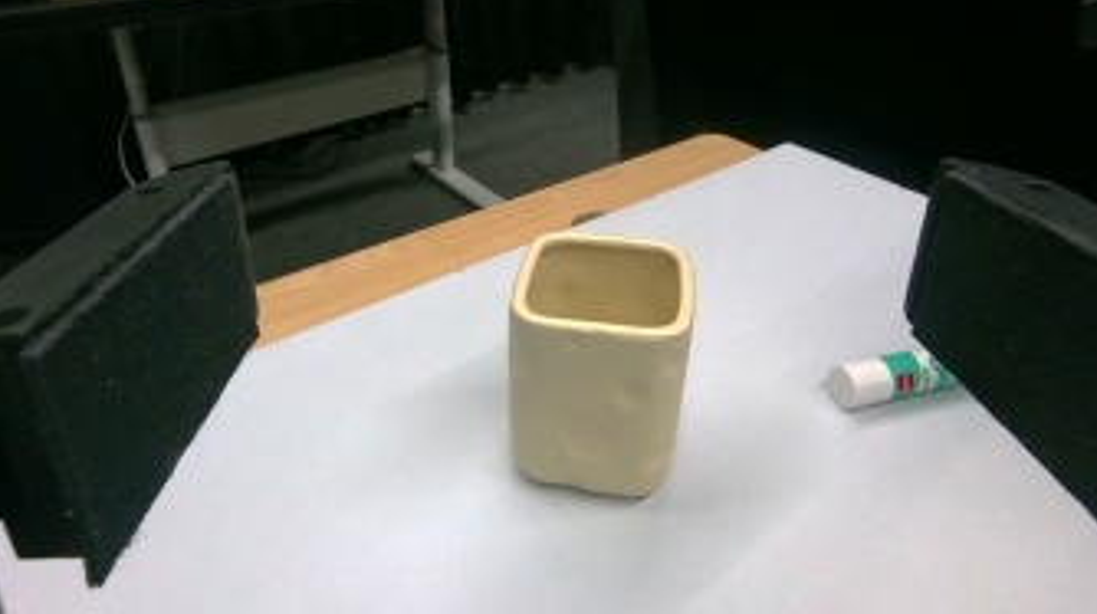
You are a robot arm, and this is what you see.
Edge to edge, the cup at (592, 425) spans 8 centimetres.
From where the picture was taken, the cup at (592, 425) is about 33 centimetres away.
The maximum extent of the cup at (592, 425) is roughly 12 centimetres.
Between the glue stick at (891, 375) and the cup at (592, 425), the distance is 19 centimetres.
The estimated depth of the glue stick at (891, 375) from the camera is 41 centimetres.
